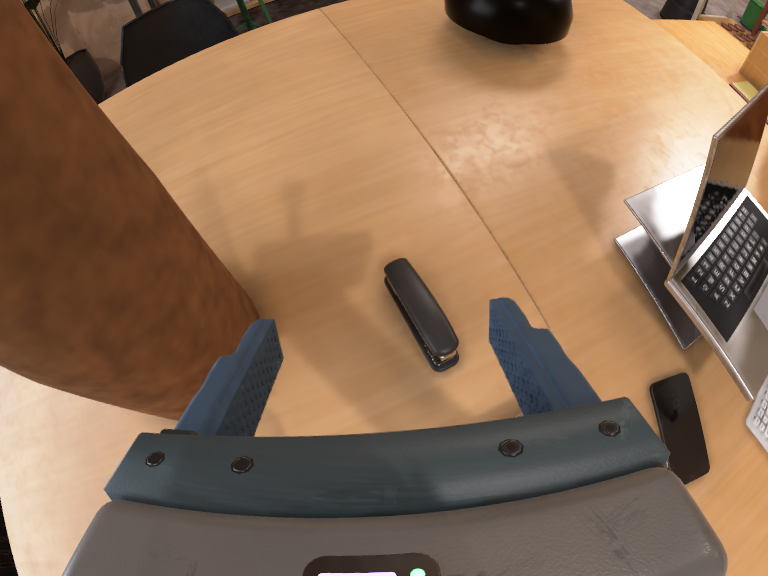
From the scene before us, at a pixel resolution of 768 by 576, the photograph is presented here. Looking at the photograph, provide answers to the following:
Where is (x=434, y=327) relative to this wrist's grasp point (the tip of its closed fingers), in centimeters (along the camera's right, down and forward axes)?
(5.7, 2.6, 27.6)

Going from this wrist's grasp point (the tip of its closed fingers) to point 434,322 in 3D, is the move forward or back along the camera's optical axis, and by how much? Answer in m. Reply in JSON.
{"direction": "forward", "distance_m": 0.278}

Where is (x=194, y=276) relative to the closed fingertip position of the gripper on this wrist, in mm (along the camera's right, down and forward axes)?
(-171, -28, 169)

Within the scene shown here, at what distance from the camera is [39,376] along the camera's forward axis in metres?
0.221

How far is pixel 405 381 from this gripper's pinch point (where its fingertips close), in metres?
0.327

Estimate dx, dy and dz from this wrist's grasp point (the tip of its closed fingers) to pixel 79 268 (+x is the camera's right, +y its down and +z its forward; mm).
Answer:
(-192, -30, 36)

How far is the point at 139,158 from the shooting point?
276 mm

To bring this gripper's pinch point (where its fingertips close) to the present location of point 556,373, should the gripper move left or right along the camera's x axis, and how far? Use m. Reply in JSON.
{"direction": "right", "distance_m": 0.049}

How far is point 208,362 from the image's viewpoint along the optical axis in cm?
37.8

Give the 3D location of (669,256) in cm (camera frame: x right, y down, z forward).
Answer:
(36.3, -4.0, 41.4)

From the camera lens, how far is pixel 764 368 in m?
0.326

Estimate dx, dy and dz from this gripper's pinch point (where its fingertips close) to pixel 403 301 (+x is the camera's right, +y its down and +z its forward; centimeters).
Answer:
(2.3, -0.2, 30.1)

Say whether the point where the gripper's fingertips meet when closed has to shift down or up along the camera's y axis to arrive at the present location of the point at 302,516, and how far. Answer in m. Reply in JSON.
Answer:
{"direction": "down", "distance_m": 0.021}

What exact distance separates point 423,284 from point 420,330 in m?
0.059

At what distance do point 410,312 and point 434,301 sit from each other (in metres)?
0.031

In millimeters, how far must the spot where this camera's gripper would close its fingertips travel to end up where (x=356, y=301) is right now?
362

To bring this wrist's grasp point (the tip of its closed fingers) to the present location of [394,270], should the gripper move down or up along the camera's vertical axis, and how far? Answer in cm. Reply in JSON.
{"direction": "up", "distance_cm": 3.9}

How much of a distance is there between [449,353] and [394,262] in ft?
0.447

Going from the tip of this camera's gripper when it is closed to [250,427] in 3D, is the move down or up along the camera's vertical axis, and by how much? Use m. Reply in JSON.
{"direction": "down", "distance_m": 0.028}

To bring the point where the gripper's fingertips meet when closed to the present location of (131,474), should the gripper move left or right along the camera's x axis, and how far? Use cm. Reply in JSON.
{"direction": "left", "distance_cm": 5.1}
